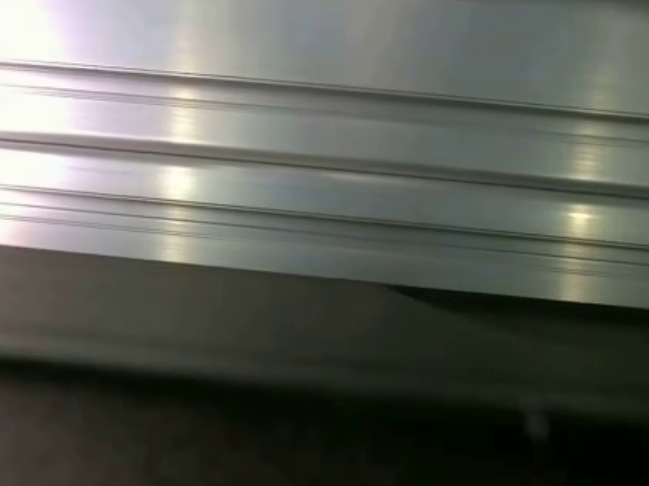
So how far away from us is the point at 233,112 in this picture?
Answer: 0.218 meters
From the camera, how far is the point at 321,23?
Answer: 0.199 meters
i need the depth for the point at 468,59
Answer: 0.202 meters
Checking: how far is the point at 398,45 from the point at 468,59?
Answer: 0.023 meters
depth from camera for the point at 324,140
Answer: 0.222 meters
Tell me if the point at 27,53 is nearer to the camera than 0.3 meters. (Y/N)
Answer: Y
